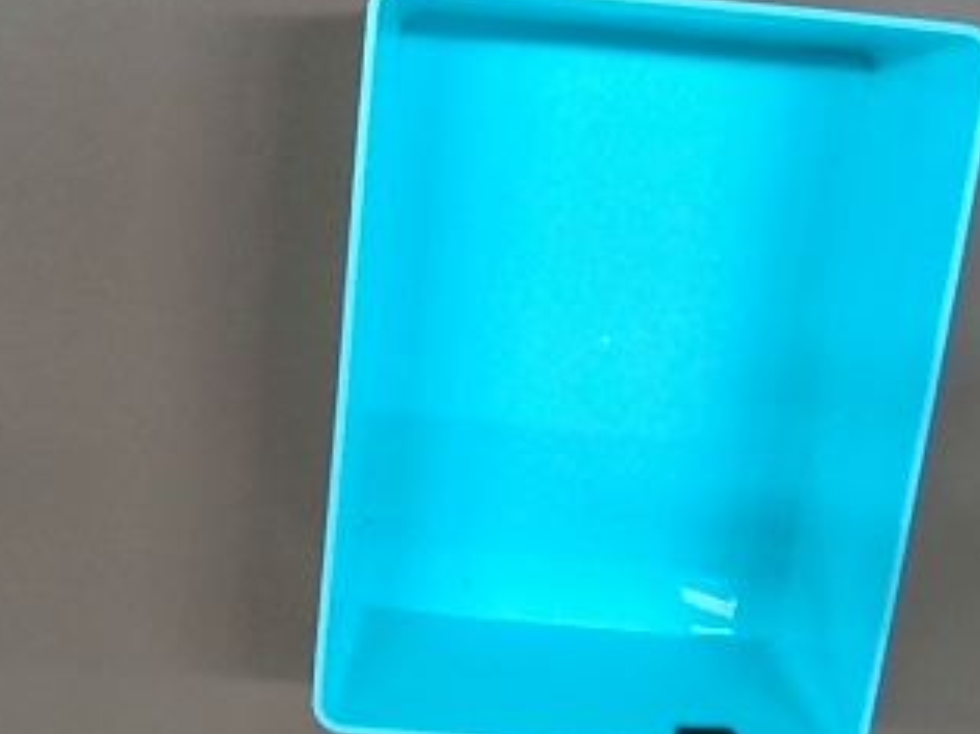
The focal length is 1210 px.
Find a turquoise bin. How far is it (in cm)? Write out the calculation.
Position in the image: (661, 225)
Opposite edges: (342, 349), (932, 398)
Size in the image = √((932 − 342)² + (398 − 349)²) = 592 px
True size ≈ 24.4 cm
Depth = focal length × true size / size in the image = 1210 × 24.4 / 592 = 49.9 cm
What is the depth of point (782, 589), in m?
0.570
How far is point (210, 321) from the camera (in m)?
0.552
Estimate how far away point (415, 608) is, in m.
0.586
